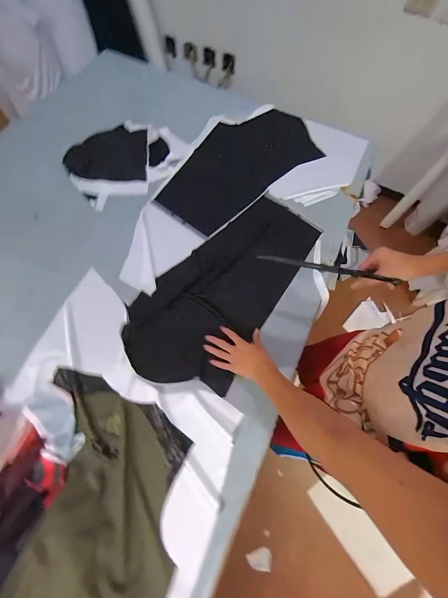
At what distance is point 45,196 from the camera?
1743mm

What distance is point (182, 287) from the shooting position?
69.3 cm

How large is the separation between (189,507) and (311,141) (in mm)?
1241

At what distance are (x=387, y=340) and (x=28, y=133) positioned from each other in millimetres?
2221

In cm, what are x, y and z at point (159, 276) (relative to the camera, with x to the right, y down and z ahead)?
(-18.4, -6.5, 70.2)

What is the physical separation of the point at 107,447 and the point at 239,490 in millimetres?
298

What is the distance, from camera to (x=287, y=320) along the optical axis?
0.660 m

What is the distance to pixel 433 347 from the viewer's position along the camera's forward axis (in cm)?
24.8

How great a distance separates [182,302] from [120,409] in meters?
0.297

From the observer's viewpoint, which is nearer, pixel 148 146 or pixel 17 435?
pixel 17 435

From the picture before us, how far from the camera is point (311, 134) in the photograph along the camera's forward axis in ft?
3.215

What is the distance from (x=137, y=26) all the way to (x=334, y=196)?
1.951 meters

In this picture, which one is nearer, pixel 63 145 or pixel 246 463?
pixel 246 463

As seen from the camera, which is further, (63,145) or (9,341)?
(63,145)

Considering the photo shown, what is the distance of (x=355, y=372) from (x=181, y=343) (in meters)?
0.389

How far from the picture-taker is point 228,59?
168.3 centimetres

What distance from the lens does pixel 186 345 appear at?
2.032 feet

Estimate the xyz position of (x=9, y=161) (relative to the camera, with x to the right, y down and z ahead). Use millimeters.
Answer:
(-1391, -892, 1590)

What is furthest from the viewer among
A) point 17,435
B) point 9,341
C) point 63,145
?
point 63,145

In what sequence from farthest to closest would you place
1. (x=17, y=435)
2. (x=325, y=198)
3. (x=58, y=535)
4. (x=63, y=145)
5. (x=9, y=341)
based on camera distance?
1. (x=63, y=145)
2. (x=9, y=341)
3. (x=325, y=198)
4. (x=17, y=435)
5. (x=58, y=535)

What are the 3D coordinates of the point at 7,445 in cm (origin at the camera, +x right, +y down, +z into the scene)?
(-46.1, 31.1, 52.2)

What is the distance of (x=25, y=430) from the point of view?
542mm

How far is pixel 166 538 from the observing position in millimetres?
483
